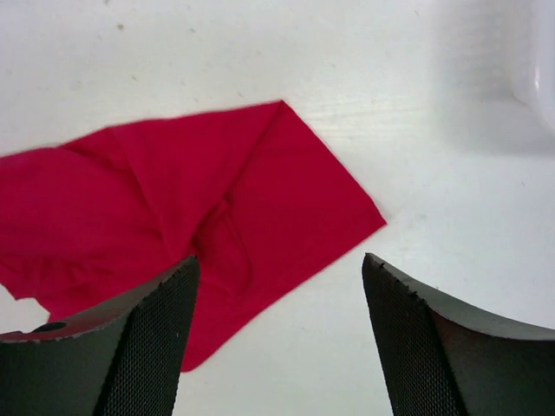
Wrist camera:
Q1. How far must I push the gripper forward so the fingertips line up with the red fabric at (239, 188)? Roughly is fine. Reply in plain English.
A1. The fingertips would come level with the red fabric at (239, 188) after a forward move of 6 in.

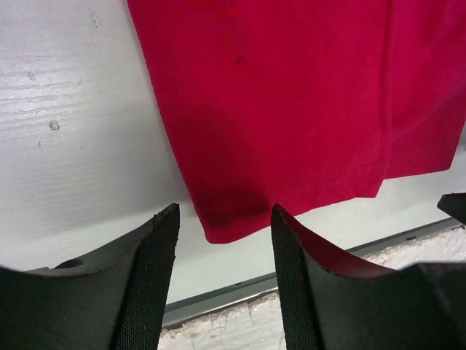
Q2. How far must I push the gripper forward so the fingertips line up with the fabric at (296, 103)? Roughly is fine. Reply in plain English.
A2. The fingertips would come level with the fabric at (296, 103) after a forward move of 2 in.

